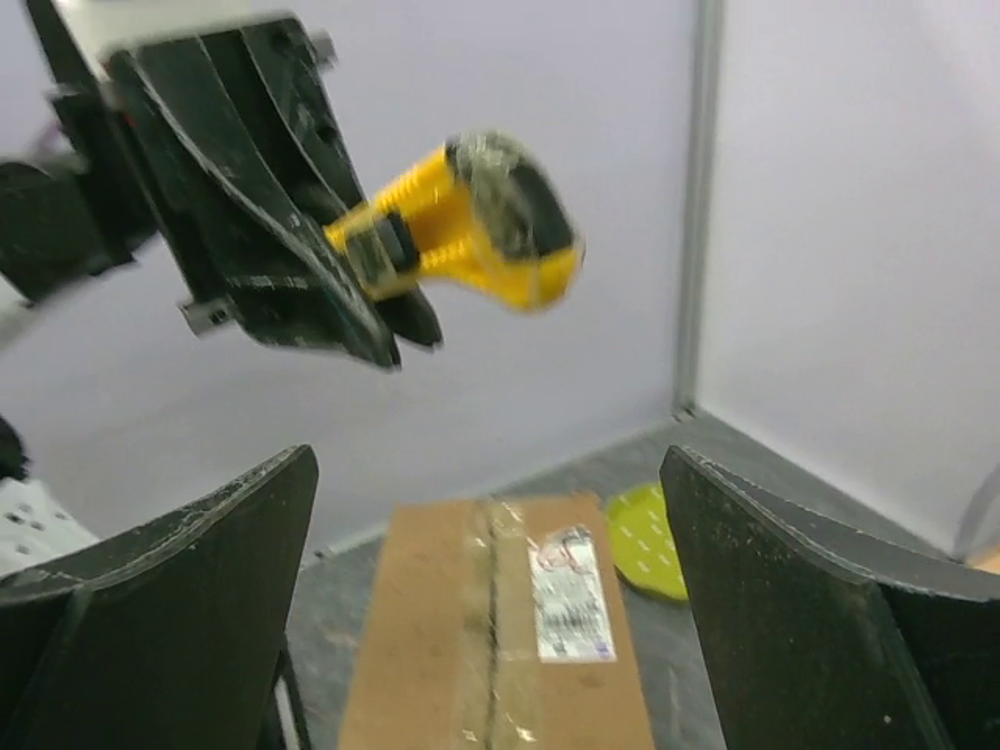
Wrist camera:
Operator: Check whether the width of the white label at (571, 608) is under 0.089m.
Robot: yes
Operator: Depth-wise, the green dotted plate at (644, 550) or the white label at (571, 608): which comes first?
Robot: the white label
